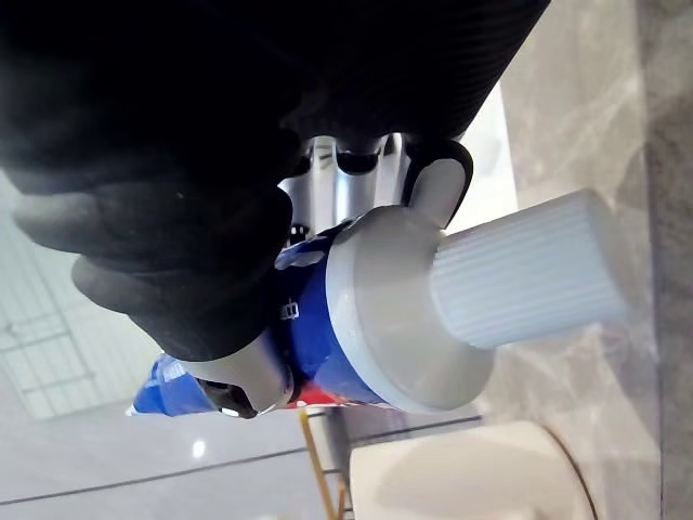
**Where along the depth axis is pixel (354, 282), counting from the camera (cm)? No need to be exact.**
approximately 7 centimetres

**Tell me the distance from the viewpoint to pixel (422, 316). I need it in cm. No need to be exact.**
approximately 7 centimetres

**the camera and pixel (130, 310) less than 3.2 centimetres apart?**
no

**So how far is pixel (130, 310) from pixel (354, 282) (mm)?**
approximately 44 millimetres

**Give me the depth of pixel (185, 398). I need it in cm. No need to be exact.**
approximately 12 centimetres

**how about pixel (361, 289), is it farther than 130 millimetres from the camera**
no

